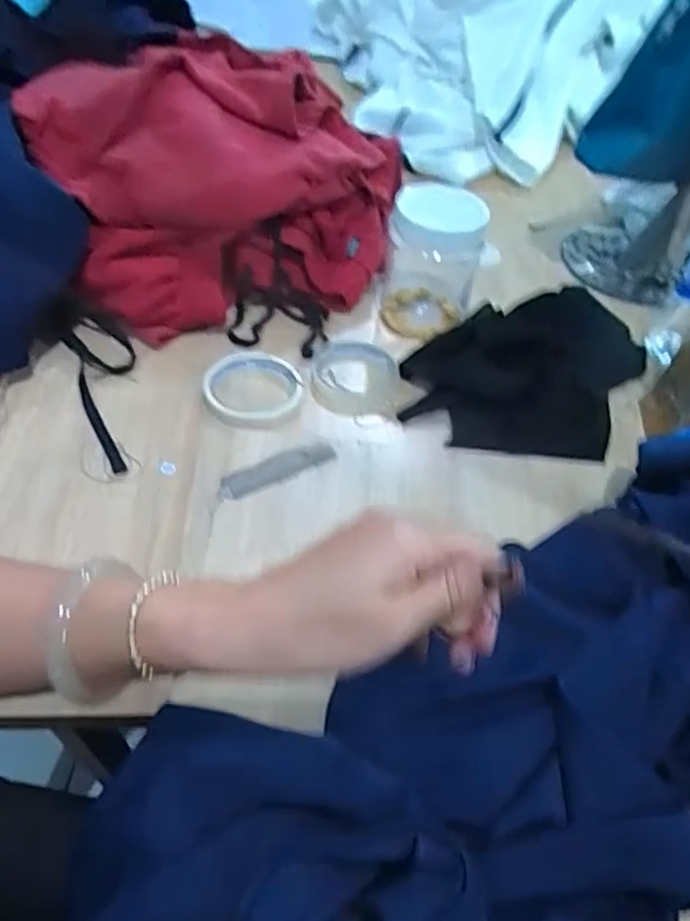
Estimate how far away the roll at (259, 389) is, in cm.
60.9
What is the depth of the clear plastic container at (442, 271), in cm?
67.7
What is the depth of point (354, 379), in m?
0.638
